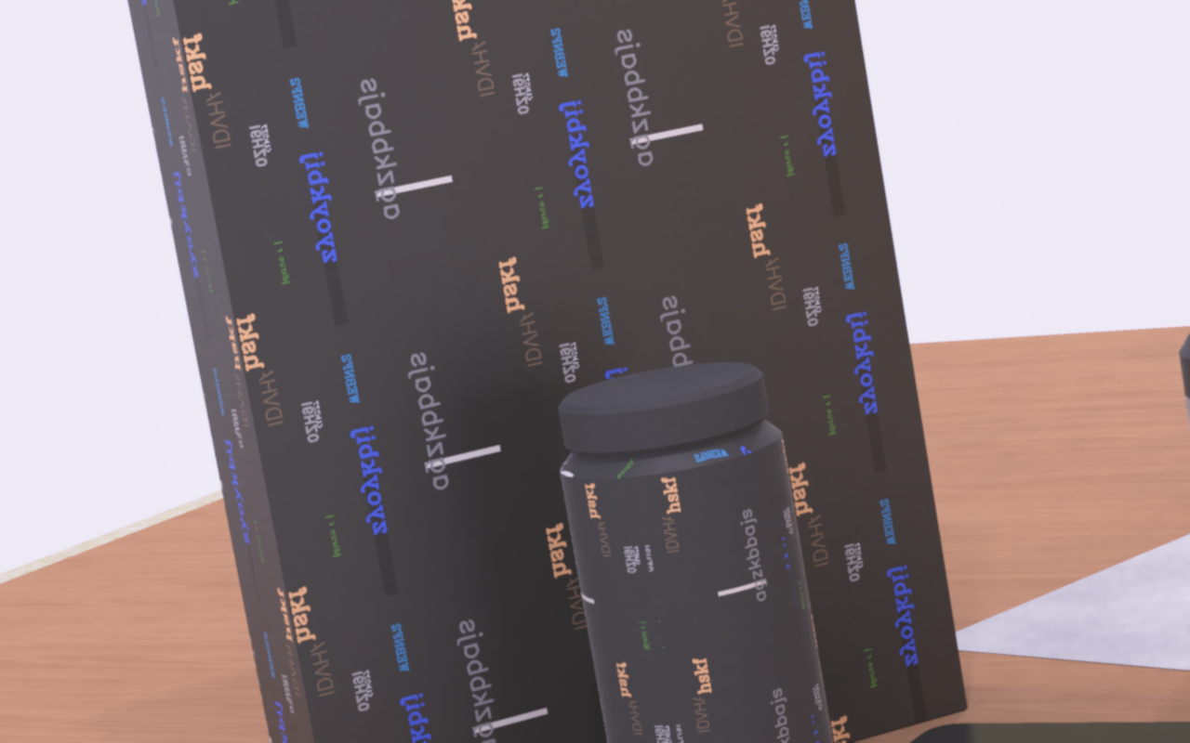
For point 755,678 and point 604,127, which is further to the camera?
point 604,127

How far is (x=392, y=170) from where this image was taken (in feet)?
3.231

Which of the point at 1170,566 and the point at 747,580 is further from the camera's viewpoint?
the point at 1170,566

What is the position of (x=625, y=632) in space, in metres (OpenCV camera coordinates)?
(0.009, 0.074, 0.930)

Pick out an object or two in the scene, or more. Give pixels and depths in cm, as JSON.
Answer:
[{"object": "jar", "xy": [691, 559], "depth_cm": 91.8}]

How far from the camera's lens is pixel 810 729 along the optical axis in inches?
36.99

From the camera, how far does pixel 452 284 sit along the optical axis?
3.263ft

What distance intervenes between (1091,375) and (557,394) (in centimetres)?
68.1

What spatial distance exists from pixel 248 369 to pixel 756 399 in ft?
0.509

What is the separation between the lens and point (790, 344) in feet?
3.407

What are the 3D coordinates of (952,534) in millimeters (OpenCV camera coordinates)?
(146, 67, 1336)

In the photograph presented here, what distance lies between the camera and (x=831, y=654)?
105.3cm

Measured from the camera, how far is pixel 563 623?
3.337 ft

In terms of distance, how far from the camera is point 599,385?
959mm

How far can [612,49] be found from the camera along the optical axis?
1.008 meters

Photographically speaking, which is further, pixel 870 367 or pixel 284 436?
pixel 870 367

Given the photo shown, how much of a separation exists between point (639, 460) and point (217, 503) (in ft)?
2.679

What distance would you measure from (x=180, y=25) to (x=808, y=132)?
206 millimetres
